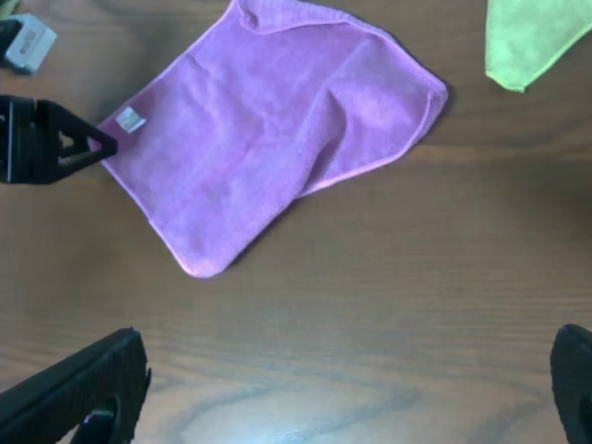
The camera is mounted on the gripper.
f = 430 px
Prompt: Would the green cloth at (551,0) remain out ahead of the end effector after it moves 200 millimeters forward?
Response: Yes

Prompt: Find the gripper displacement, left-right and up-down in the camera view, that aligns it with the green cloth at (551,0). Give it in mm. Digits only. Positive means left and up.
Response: [-180, 77]

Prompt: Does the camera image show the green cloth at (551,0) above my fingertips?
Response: Yes

